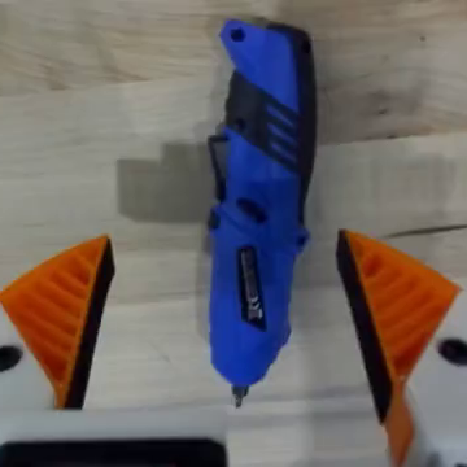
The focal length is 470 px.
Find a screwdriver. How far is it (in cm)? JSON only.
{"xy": [258, 222], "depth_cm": 24.7}
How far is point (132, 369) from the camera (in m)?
0.33
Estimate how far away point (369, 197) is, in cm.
28.4
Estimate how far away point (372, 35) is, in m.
0.25
